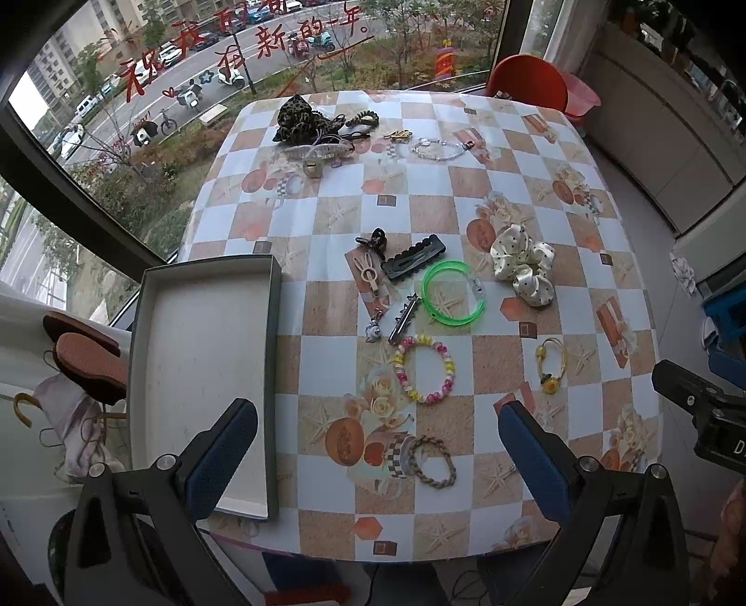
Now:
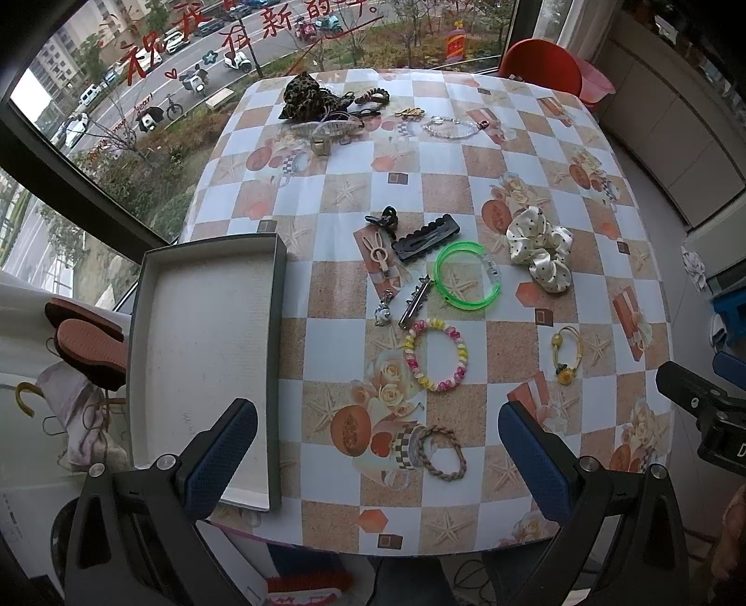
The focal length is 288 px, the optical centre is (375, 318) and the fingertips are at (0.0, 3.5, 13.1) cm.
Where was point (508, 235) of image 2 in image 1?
[492, 252]
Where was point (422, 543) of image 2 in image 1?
[416, 550]
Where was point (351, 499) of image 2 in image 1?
[346, 508]
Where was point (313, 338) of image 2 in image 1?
[308, 354]
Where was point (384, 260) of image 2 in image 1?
[374, 280]
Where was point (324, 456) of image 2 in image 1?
[320, 467]
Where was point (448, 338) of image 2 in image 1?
[436, 352]
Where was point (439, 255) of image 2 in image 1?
[426, 274]
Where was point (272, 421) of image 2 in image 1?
[269, 434]
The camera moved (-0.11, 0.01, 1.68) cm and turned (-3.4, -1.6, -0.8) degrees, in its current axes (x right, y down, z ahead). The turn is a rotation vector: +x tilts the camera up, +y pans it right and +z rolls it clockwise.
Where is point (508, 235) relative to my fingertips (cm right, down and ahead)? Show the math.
Same point in image 1: (492, 252)
Lens distortion: too large to triangulate
Depth by eye: about 30.2 cm
Right of the camera: about 15.6 cm
Down from the camera: about -9.7 cm
From the fingertips = (right, down, depth) - fingertips = (15.6, -9.7, 30.2) - (0.0, 3.5, 13.1) = (15.6, -13.2, 17.1) cm
Is that point where the fingertips would close? no
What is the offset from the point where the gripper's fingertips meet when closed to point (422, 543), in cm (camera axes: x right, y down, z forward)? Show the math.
Same point in image 1: (416, 550)
Lens distortion: too large to triangulate
Depth by eye: about 23.8 cm
Right of the camera: about 5.0 cm
Down from the camera: about 24.3 cm
From the fingertips = (right, down, depth) - fingertips = (5.0, 24.3, 23.8) - (0.0, 3.5, 13.1) = (5.0, 20.8, 10.7) cm
Is that point where the fingertips would close? no
